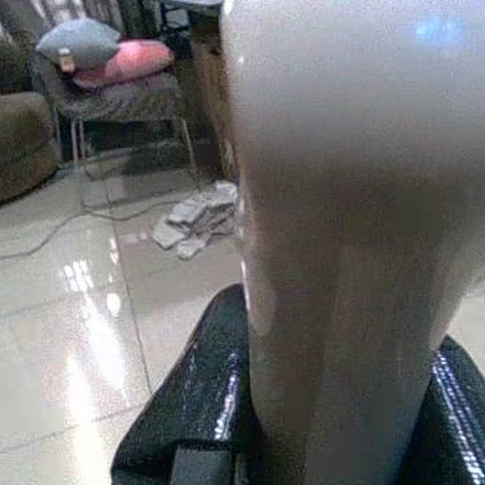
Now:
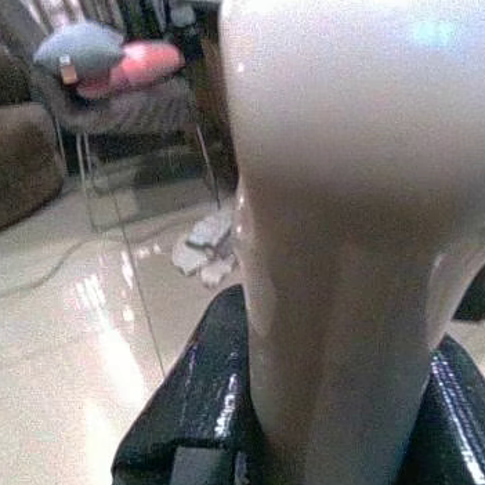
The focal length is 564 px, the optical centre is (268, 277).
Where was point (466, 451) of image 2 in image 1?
on the gripper
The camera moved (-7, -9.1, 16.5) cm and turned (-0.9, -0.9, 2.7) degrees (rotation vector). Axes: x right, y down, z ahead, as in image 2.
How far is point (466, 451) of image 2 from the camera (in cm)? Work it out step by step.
In image 1: it moves with the camera, so can't triangulate
Estimated depth ≈ 5.9 cm
